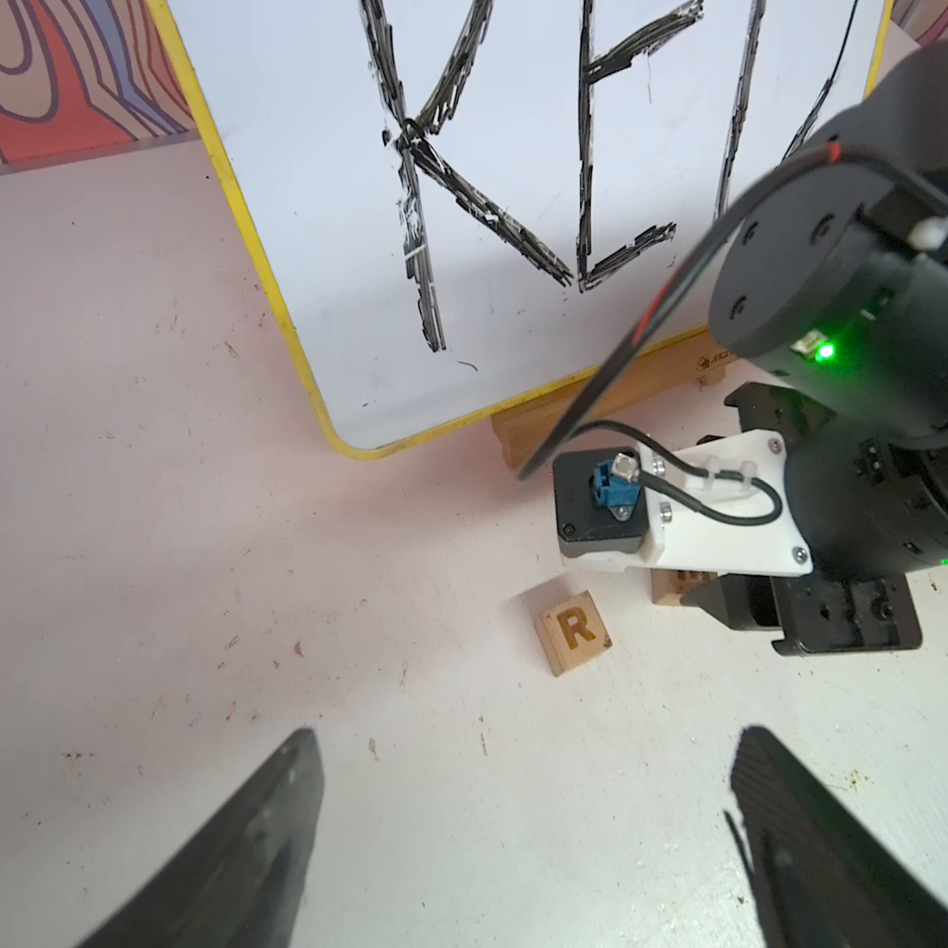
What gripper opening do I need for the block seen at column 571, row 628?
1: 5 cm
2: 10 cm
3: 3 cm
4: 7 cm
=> 3
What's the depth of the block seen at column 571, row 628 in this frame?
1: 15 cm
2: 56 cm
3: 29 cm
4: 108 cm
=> 3
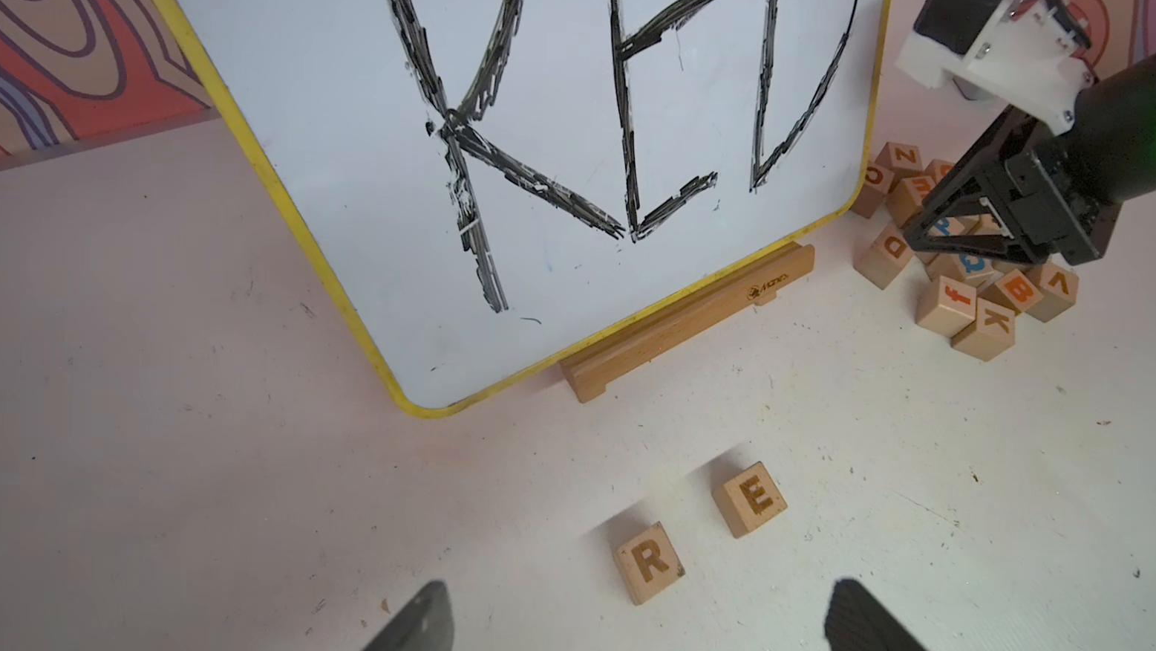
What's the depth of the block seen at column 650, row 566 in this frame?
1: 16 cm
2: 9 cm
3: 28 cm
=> 3
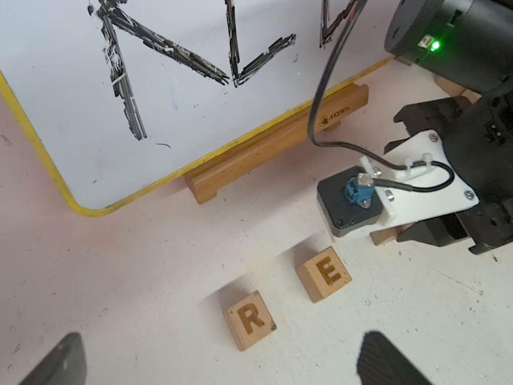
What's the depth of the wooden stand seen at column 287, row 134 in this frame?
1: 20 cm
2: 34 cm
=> 2
